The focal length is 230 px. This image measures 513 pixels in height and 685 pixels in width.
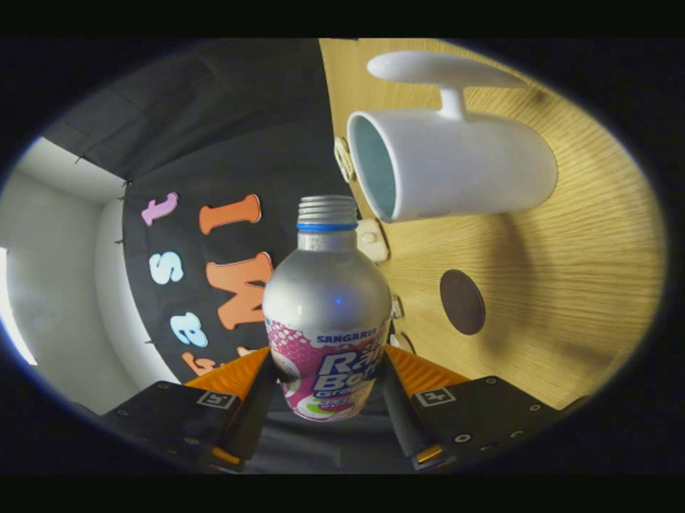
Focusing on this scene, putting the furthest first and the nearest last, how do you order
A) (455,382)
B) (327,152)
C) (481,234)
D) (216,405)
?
(327,152) > (481,234) > (455,382) > (216,405)

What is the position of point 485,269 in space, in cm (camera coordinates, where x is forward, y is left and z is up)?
(19.9, -14.1, -1.3)

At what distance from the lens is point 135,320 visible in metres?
1.141

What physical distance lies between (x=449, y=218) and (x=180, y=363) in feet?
4.496

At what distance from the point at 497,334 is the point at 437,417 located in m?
0.189

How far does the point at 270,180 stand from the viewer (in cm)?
84.8

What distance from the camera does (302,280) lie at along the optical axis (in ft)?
0.316

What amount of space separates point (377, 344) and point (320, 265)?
5.3 cm

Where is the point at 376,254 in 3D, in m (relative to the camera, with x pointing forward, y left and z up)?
(0.536, -0.079, 0.005)

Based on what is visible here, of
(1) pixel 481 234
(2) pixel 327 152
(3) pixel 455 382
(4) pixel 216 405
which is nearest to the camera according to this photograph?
(4) pixel 216 405

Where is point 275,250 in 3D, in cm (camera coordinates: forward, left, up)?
(87.6, 25.7, 2.8)

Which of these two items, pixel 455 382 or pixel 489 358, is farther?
pixel 489 358

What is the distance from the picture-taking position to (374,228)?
527 millimetres

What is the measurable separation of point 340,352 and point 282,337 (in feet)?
0.089

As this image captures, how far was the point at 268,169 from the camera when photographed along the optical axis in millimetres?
841

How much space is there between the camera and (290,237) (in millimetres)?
873

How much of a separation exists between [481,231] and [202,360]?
125.3 cm

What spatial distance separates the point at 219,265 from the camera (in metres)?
0.866

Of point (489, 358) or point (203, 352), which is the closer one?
point (489, 358)

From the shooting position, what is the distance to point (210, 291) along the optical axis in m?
0.878

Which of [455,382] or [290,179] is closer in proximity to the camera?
[455,382]

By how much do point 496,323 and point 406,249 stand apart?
249 millimetres

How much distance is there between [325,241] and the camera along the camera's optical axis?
0.102 metres
